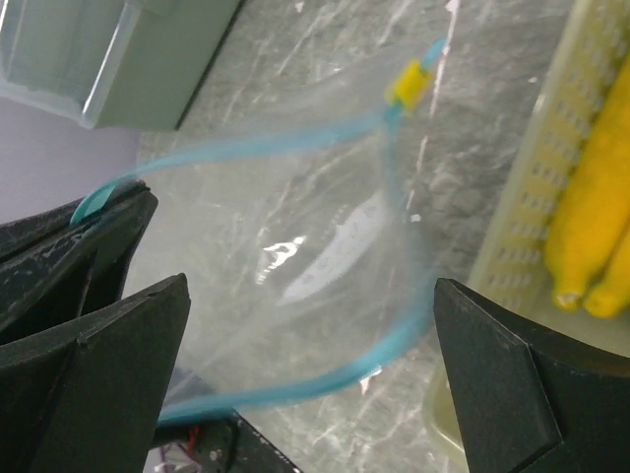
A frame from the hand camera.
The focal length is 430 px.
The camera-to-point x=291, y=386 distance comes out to 41 centimeters.
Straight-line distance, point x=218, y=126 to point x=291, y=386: 31 centimeters.
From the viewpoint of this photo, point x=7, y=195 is 61 centimeters away.
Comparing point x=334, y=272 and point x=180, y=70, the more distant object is point x=180, y=70.
